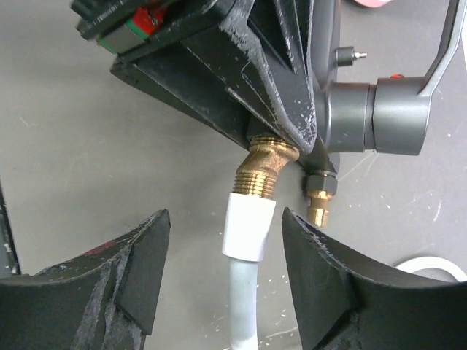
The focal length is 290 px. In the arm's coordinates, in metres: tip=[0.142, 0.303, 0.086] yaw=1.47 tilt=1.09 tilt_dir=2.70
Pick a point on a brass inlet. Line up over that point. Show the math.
Brass inlet: at (270, 154)
Where the gripper would land: (226, 216)
Error right in the picture ≈ 0.005 m
Error up in the picture ≈ 0.028 m
Picture right, in the arm's axes = (cos(yaw), sin(yaw)) = (cos(1.47), sin(1.47)) = (0.101, 0.995)
Picture up, in the arm's axes = (-sin(yaw), cos(yaw)) = (-0.995, 0.101)
Move = error right × picture right + error up × picture up = 0.005 × (0.101, 0.995) + 0.028 × (-0.995, 0.101) = (-0.027, 0.008) m
Goal = tip + move = (0.142, 0.303) + (-0.027, 0.008) = (0.115, 0.311) m
Distance to move = √((-0.027)² + 0.008²) = 0.028 m
Lined up before moving (within 0.02 m)? 0.028 ≥ 0.02, so no
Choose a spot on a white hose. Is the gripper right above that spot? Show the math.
White hose: at (249, 218)
Where the gripper would land: (226, 216)
Error right in the picture ≈ -0.006 m (measured in the arm's xy plane; from this camera angle, the point appears right of the landing spot)
Error up in the picture ≈ -0.001 m
Picture right, in the arm's axes = (cos(yaw), sin(yaw)) = (cos(1.47), sin(1.47)) = (0.101, 0.995)
Picture up, in the arm's axes = (-sin(yaw), cos(yaw)) = (-0.995, 0.101)
Move = error right × picture right + error up × picture up = -0.006 × (0.101, 0.995) + (-0.001) × (-0.995, 0.101) = (0.000, -0.006) m
Goal = tip + move = (0.142, 0.303) + (0.000, -0.006) = (0.142, 0.297) m
Distance to move = √(0.000² + (-0.006)²) = 0.006 m
Lined up (within 0.02 m)? 0.006 < 0.02, so yes
